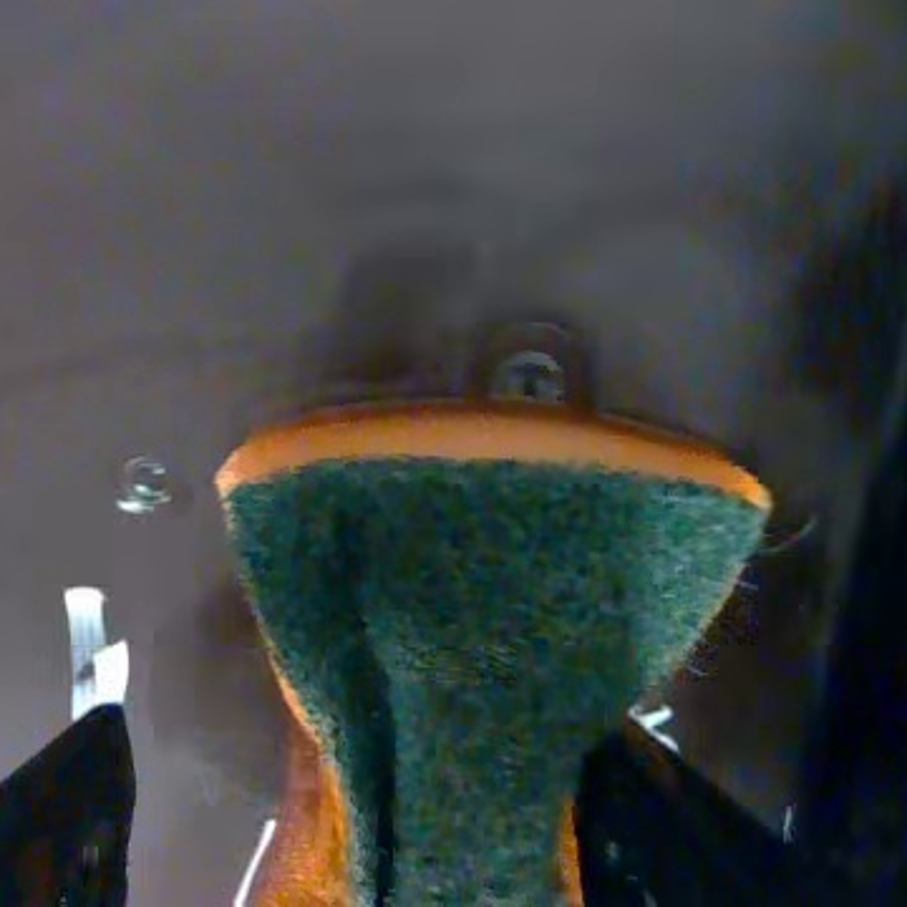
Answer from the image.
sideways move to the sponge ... 1.4 cm right
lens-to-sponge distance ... 8.2 cm
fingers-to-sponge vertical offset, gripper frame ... 2.8 cm up
